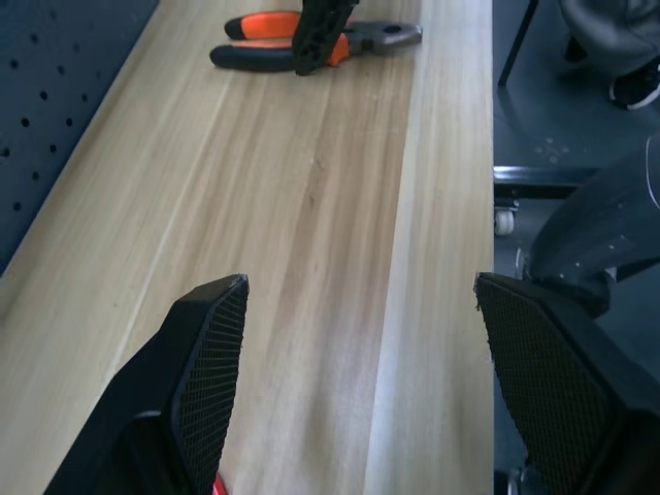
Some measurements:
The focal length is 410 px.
The range from the camera to pixel <489, 193> is 23 cm.
The depth of pixel <177, 307> is 8 cm.
Ranking pixel <163, 389> and pixel <155, 124> by depth, the farther comes out as pixel <155, 124>.
Pixel <163, 389> and pixel <375, 268> sit about 16 cm from each other.
The distance from the camera to pixel <102, 125> is 29 cm.
